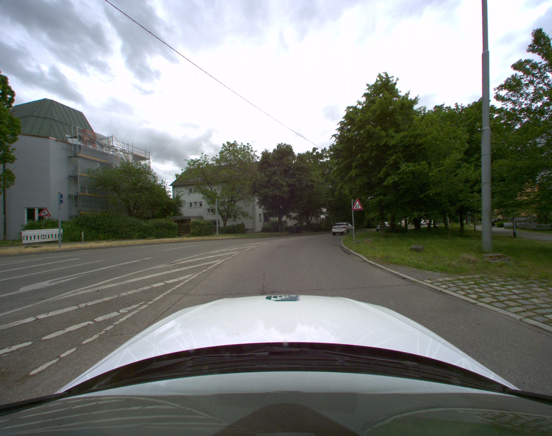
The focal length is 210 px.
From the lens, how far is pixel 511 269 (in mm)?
5010

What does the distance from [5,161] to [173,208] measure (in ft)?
59.3

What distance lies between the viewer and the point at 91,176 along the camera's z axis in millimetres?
20316

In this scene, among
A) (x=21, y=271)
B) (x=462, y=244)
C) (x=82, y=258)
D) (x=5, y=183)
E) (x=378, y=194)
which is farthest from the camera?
(x=5, y=183)

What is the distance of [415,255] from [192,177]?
28496 millimetres

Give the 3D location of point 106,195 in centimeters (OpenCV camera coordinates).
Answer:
(-2001, -239, 2387)

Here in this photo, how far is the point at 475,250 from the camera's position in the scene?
20.8 feet

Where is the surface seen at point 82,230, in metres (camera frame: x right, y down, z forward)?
(-16.05, 1.12, 16.79)

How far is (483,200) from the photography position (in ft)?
24.8

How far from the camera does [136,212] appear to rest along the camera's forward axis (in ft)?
75.1

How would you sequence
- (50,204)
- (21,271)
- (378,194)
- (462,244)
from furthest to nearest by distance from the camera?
(50,204), (378,194), (462,244), (21,271)

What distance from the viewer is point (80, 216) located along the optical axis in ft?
62.3

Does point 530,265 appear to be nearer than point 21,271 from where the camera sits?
Yes

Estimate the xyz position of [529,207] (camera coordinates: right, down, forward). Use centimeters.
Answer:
(804, -29, 666)

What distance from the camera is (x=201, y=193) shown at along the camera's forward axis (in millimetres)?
35886

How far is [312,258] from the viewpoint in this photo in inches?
320

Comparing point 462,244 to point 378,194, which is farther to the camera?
point 378,194

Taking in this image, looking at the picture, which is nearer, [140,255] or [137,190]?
[140,255]

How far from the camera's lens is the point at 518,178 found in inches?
304

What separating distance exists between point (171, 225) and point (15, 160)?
481 inches

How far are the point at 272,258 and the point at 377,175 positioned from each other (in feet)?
31.0

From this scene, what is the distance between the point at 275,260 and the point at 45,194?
25878 millimetres

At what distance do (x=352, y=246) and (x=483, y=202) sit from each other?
17.2ft
